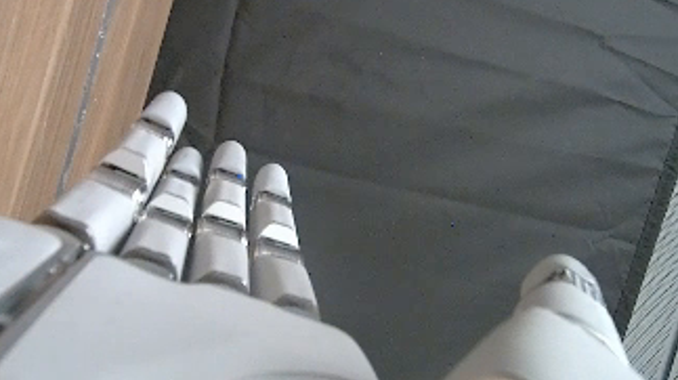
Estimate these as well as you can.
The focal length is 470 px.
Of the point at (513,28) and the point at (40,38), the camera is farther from the point at (513,28).
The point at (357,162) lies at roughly 0.719 m from the camera.
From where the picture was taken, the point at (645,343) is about 1.549 m away.
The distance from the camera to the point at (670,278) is 1.523 m.
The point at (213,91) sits 0.648 m from the camera.
